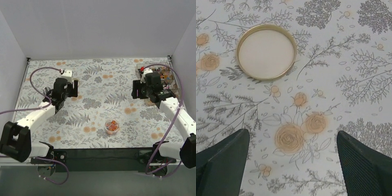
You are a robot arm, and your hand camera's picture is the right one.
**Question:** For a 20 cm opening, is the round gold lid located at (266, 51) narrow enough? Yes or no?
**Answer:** yes

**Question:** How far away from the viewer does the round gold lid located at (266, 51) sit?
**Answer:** 305 mm

